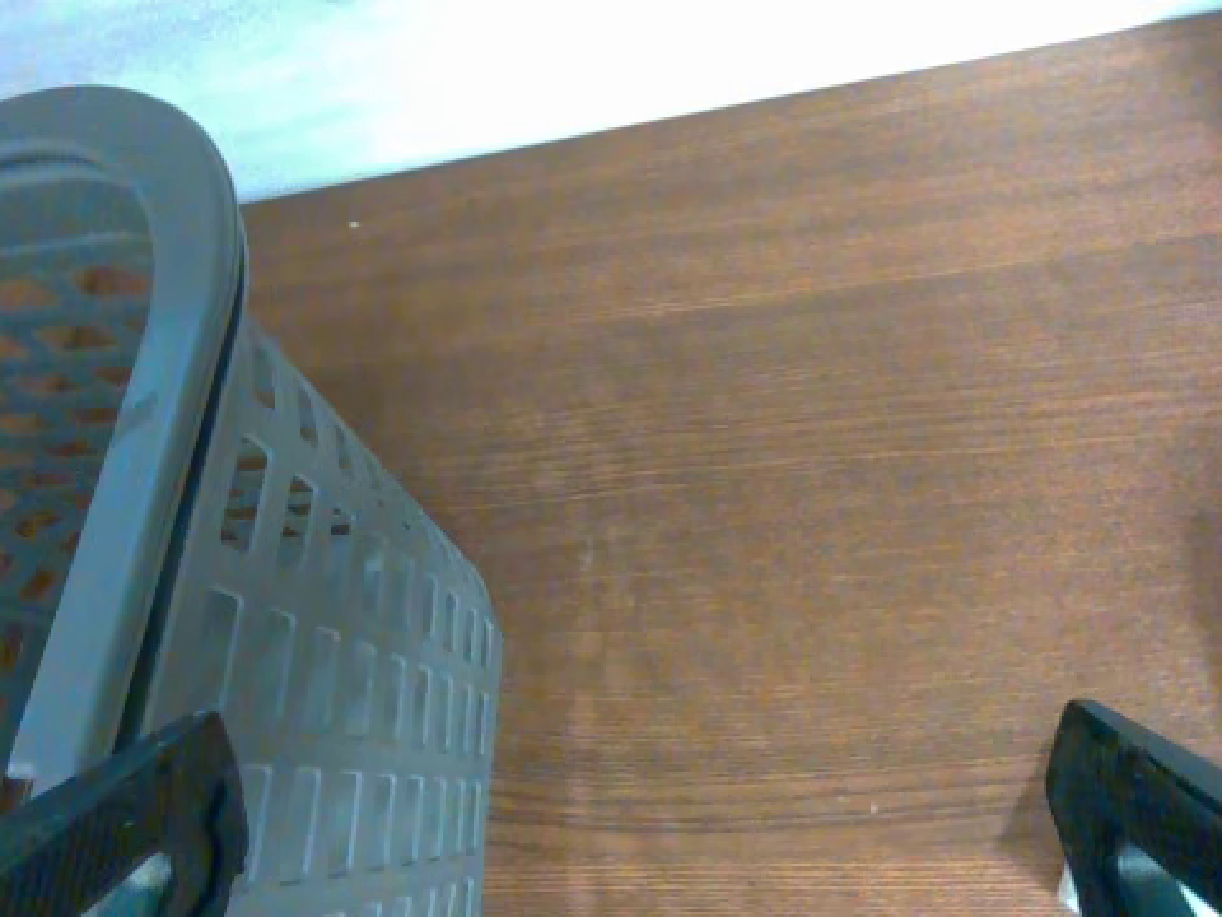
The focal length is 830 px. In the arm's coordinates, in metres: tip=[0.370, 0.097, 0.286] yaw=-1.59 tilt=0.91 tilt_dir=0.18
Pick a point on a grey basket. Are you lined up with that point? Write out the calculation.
Grey basket: at (133, 548)
Going straight down, the gripper lands at: (810, 815)
Gap right in the picture ≈ -0.094 m
Gap up in the picture ≈ 0.035 m
Picture right, in the arm's axes = (cos(yaw), sin(yaw)) = (cos(-1.59), sin(-1.59)) = (-0.019, -1.000)
Picture up, in the arm's axes = (-sin(yaw), cos(yaw)) = (1.000, -0.019)
Move = gap right · picture right + gap up · picture up = -0.094 · (-0.019, -1.000) + 0.035 · (1.000, -0.019) = (0.037, 0.093) m
New position = tip + move = (0.370, 0.097) + (0.037, 0.093) = (0.407, 0.190) m
Length of the move = √(0.037² + 0.093²) = 0.100 m
Lined up (within 0.02 m)? 0.100 ≥ 0.02, so no
